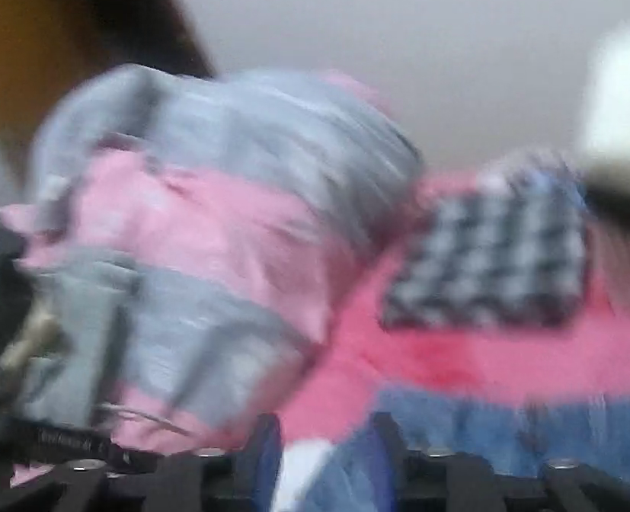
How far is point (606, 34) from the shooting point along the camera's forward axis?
1.20 meters

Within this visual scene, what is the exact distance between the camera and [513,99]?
4.794 feet

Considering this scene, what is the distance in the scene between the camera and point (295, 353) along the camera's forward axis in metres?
0.62

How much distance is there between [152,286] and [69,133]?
0.31 metres

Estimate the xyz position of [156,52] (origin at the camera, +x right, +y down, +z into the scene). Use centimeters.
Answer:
(-62.1, -80.6, 208.4)

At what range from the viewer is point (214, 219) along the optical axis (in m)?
0.67

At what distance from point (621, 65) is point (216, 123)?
1.707 feet

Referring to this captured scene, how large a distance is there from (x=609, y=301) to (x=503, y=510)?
51.0 cm

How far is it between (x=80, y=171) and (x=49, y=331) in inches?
11.18

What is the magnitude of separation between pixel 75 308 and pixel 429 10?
1.24 meters

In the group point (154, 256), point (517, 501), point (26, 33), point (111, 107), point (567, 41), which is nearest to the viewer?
point (517, 501)

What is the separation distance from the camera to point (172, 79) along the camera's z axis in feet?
2.99

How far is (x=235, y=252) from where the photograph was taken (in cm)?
63.7

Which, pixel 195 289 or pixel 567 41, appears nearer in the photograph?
pixel 195 289

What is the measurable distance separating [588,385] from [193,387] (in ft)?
1.27

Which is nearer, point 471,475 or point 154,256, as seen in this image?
point 471,475

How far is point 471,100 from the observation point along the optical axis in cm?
153.1

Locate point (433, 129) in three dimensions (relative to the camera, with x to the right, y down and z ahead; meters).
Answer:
(0.352, -0.381, 1.661)

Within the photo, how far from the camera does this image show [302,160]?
709 millimetres

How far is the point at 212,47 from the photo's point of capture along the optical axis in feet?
6.28

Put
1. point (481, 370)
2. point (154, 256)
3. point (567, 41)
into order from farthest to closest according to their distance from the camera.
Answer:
1. point (567, 41)
2. point (154, 256)
3. point (481, 370)

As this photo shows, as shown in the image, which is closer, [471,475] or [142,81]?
[471,475]

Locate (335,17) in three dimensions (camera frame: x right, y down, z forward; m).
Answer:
(0.059, -0.712, 1.593)
